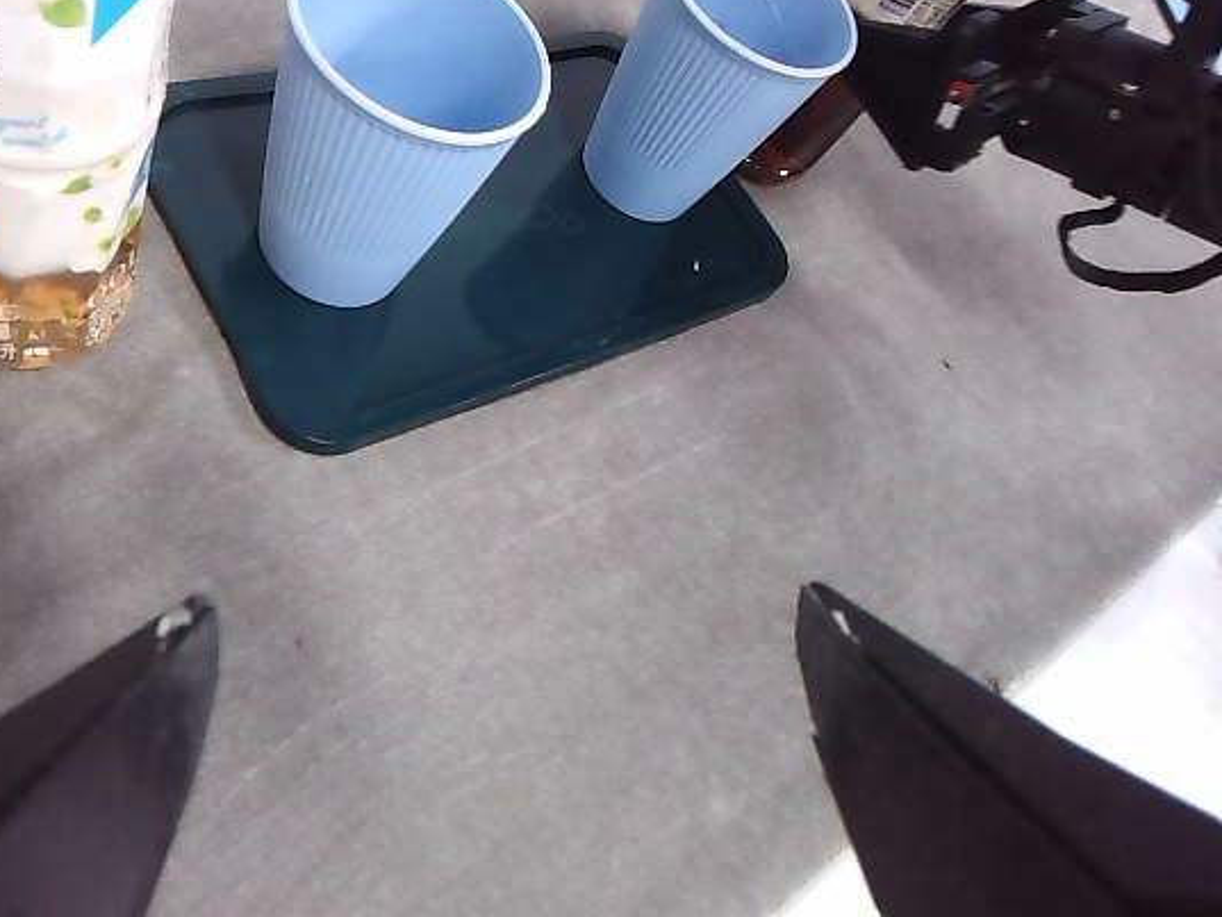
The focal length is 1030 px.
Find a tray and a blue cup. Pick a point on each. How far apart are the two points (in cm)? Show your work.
Tray: pixel (542, 285), depth ≈ 42.9 cm
Blue cup: pixel (724, 98), depth ≈ 39.9 cm
Gap across the image ≈ 9.8 cm
Depth gap = 42.9 − 39.9 = 3.0 cm
Straight-line distance = √(gap across the image² + depth gap²) = √(9.8² + 3.0²) = 10.2 cm
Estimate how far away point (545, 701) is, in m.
0.341
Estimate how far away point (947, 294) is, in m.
0.544
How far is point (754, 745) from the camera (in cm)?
36.4
